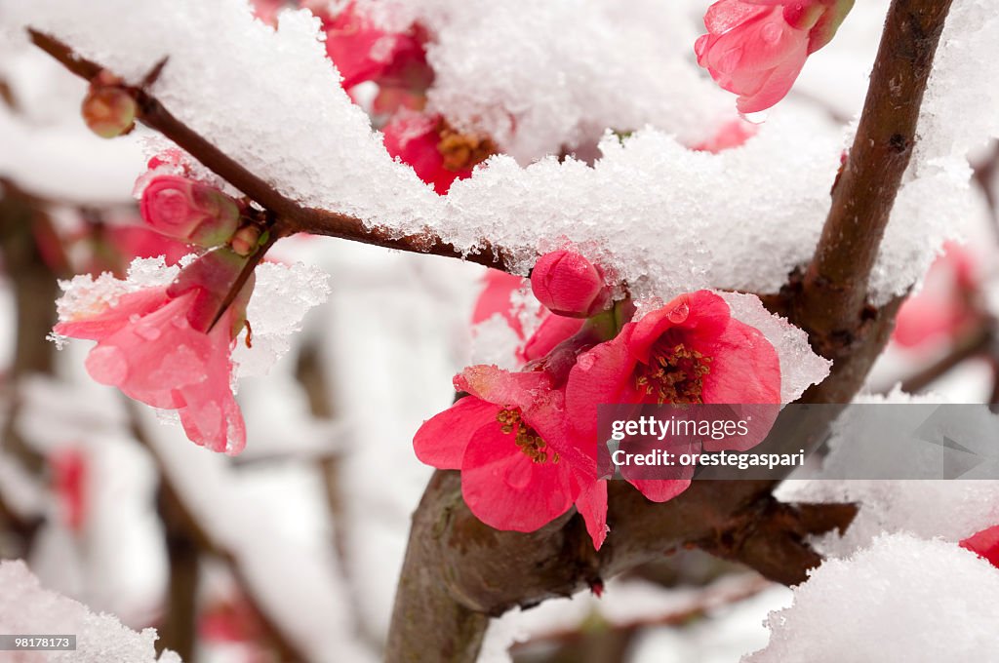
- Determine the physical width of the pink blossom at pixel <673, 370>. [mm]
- It's about 36 millimeters across.
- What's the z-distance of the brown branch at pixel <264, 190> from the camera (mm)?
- The brown branch at pixel <264, 190> sits about 206 millimeters away.
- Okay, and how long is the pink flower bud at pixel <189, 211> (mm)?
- Maybe 16 millimeters.
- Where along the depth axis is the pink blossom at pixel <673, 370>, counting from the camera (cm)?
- Depth: 22.8 centimeters.
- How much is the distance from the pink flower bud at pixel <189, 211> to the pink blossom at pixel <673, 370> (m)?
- Looks like 0.090 meters.
